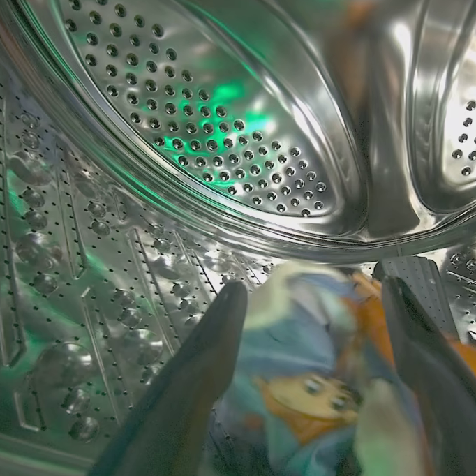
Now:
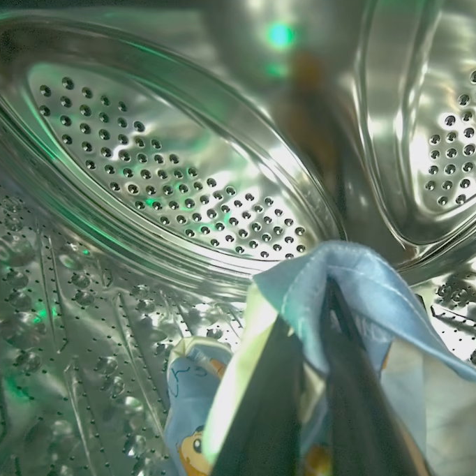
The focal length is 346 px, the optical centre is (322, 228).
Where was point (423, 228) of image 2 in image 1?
[444, 197]
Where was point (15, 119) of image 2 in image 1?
[41, 29]
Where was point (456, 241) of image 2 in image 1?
[474, 212]
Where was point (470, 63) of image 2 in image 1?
out of view
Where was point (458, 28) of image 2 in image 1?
out of view
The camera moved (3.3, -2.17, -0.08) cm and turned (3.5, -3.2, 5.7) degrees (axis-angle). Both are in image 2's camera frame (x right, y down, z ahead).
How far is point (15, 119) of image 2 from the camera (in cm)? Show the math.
Same point in image 1: (41, 29)
Lens distortion: too large to triangulate
Estimated depth ≈ 23.4 cm
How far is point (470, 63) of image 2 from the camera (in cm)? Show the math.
Same point in image 1: out of view, so can't triangulate
Estimated depth ≈ 24.7 cm
